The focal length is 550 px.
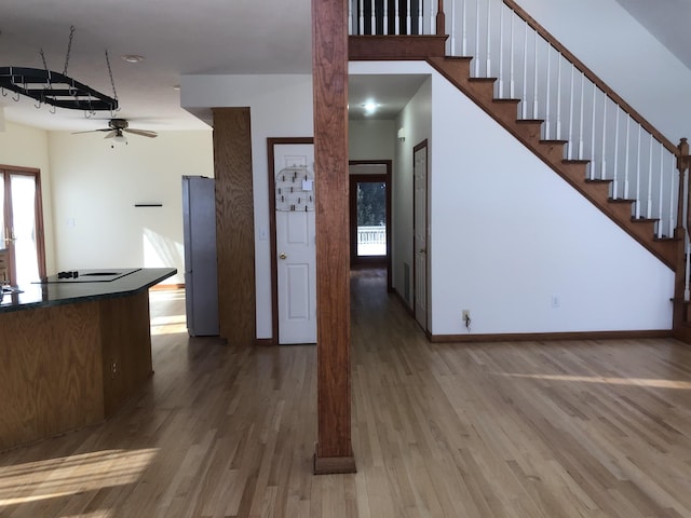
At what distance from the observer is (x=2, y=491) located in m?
2.69

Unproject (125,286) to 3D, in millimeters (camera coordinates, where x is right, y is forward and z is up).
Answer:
(-1443, 3625, -181)

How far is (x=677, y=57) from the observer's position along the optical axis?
6184 mm

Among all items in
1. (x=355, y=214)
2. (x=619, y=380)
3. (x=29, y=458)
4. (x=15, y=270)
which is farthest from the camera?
(x=355, y=214)

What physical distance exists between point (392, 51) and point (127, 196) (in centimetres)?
571

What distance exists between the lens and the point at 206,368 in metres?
4.79

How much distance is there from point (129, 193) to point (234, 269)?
4480 millimetres

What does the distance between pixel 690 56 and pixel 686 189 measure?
64.4 inches

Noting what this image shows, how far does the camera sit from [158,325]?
21.9 feet

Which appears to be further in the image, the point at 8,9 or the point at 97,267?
the point at 97,267

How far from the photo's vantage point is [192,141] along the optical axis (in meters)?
9.12

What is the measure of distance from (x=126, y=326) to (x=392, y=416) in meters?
2.00

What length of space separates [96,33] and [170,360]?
279cm

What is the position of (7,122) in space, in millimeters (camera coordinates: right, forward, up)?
(-4888, 7969, 1972)

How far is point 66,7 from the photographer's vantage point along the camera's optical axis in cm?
339

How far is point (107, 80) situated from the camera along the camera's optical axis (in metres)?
5.38

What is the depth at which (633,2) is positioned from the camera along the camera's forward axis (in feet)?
19.9

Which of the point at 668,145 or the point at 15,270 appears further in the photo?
the point at 15,270

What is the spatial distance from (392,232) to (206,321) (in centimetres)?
360

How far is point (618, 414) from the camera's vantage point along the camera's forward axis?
11.6 feet

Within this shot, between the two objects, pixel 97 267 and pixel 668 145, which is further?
pixel 97 267

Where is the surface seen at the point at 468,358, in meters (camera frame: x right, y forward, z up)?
(1.08, 4.86, -0.88)

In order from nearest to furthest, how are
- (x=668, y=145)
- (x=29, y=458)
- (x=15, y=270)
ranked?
(x=29, y=458)
(x=668, y=145)
(x=15, y=270)
